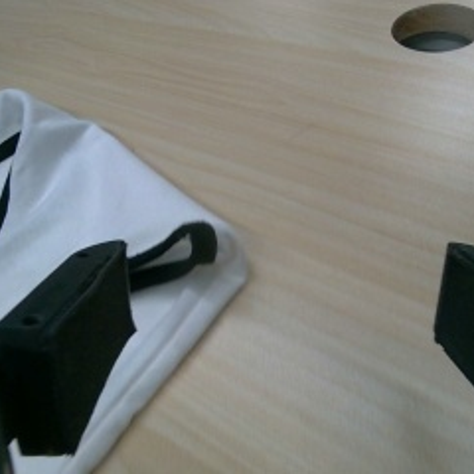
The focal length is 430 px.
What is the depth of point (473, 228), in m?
0.168
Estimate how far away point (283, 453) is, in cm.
13.7
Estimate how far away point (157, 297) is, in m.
0.174
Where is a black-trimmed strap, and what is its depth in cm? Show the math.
Position in the image: (149, 275)
Opposite edges: (163, 241), (179, 275)
Size in pixels = sqrt((179 - 163)^2 + (275 - 241)^2) = 38 px
Physical size ≈ 1.6 cm
Distance from the camera = focal length * physical size / size in pixels = 430 * 1.6 / 38 = 18.1 cm
